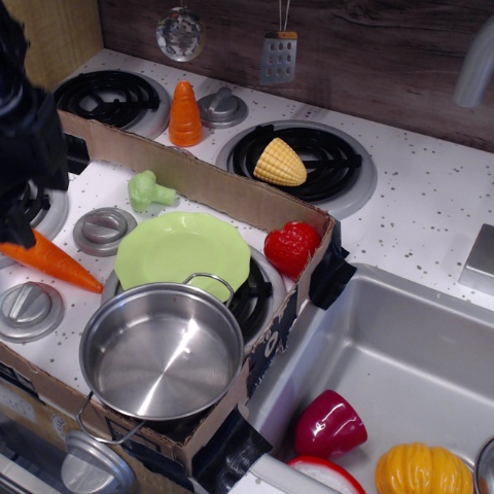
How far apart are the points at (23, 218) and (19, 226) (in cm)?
0.7
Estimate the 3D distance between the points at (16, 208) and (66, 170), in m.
0.073
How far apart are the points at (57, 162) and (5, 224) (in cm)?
5.3
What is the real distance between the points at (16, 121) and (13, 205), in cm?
5.9
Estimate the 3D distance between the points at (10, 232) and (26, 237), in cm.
1.4
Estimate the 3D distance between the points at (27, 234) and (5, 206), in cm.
3.0
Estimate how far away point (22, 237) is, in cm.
41.4
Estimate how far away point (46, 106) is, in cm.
36.9
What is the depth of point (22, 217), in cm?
40.8
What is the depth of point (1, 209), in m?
0.395
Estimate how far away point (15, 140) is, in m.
0.375
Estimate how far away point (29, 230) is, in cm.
42.1
